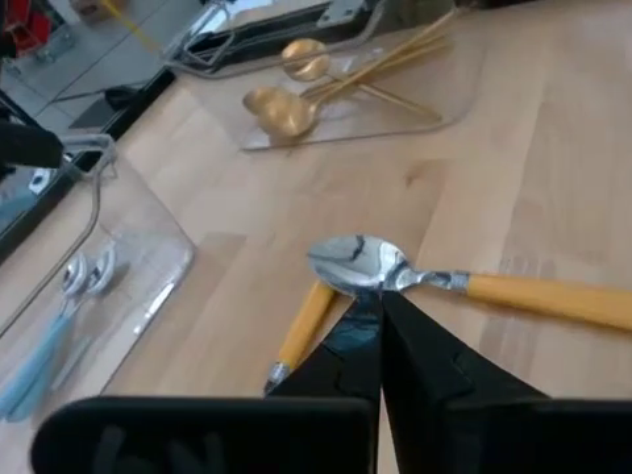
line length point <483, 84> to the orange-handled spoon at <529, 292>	20.3cm.
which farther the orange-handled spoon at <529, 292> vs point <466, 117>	Point <466, 117>.
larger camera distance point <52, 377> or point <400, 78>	Point <400, 78>.
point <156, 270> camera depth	36.5cm.
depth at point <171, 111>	60.8cm.
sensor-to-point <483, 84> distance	33.6cm.
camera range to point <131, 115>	63.1cm.
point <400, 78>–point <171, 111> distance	36.0cm.
